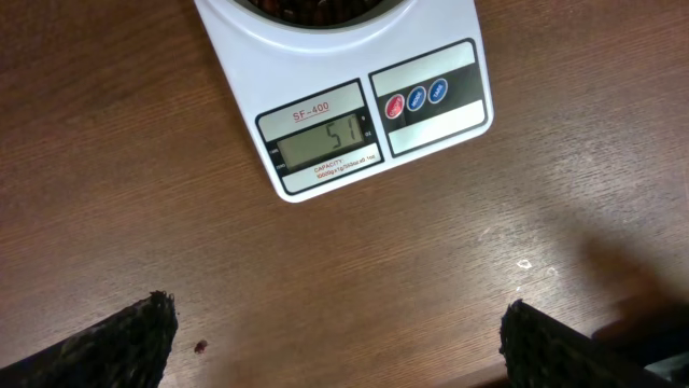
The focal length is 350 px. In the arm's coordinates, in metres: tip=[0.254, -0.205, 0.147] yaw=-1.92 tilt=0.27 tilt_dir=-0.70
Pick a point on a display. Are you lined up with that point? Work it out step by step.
Display: at (334, 136)
Going straight down, the gripper lands at: (324, 196)
Error right in the picture ≈ 0.006 m
Error up in the picture ≈ 0.044 m
Picture right, in the arm's axes = (cos(yaw), sin(yaw)) = (cos(-1.92), sin(-1.92)) = (-0.342, -0.940)
Picture up, in the arm's axes = (-sin(yaw), cos(yaw)) = (0.940, -0.342)
Move = error right * picture right + error up * picture up = 0.006 * (-0.342, -0.940) + 0.044 * (0.940, -0.342) = (0.039, -0.021) m
New position = tip + move = (0.254, -0.205) + (0.039, -0.021) = (0.293, -0.226) m
Distance to move = sqrt(0.039^2 + (-0.021)^2) = 0.044 m
Lined up (within 0.02 m)? 0.044 >= 0.02, so no
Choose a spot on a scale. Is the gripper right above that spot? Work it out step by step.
Scale: at (362, 95)
Going straight down, the gripper lands at: (324, 196)
Error right in the picture ≈ 0.023 m
Error up in the picture ≈ 0.069 m
Picture right, in the arm's axes = (cos(yaw), sin(yaw)) = (cos(-1.92), sin(-1.92)) = (-0.342, -0.940)
Picture up, in the arm's axes = (-sin(yaw), cos(yaw)) = (0.940, -0.342)
Move = error right * picture right + error up * picture up = 0.023 * (-0.342, -0.940) + 0.069 * (0.940, -0.342) = (0.057, -0.045) m
New position = tip + move = (0.254, -0.205) + (0.057, -0.045) = (0.311, -0.250) m
Distance to move = sqrt(0.057^2 + (-0.045)^2) = 0.073 m
Lined up (within 0.02 m)? 0.073 >= 0.02, so no
